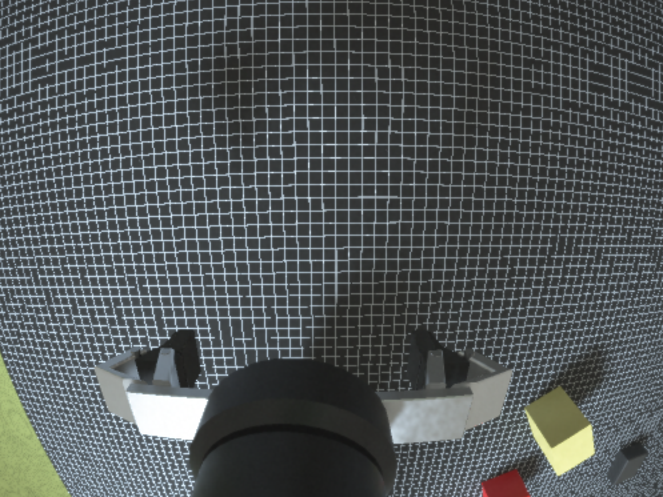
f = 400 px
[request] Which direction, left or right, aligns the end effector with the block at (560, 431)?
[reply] right
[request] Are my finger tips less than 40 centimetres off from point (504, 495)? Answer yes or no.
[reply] yes
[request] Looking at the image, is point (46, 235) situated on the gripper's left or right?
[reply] left
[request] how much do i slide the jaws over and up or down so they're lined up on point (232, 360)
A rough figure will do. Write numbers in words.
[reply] six centimetres to the left; seven centimetres down
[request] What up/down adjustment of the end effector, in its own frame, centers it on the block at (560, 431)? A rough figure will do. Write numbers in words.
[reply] thirteen centimetres down
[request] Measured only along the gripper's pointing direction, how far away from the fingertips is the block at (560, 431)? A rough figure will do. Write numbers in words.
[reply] five centimetres
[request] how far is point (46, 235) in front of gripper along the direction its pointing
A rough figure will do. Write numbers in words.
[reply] nine centimetres
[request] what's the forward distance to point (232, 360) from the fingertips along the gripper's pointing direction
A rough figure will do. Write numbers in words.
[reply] nine centimetres
